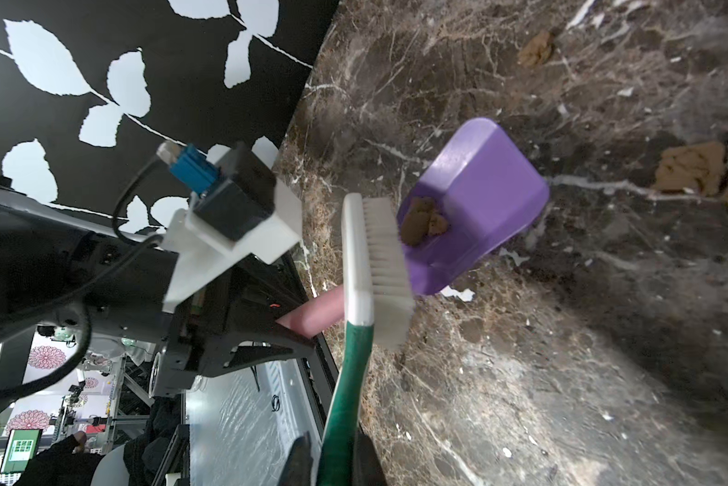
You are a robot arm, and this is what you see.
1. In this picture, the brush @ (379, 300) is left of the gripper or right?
Right.
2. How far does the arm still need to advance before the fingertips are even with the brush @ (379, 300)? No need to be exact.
About 0.04 m.
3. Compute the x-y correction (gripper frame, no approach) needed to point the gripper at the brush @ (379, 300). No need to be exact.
0.02 m to the right; 0.02 m up.
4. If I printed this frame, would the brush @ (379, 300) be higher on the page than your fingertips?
Yes.
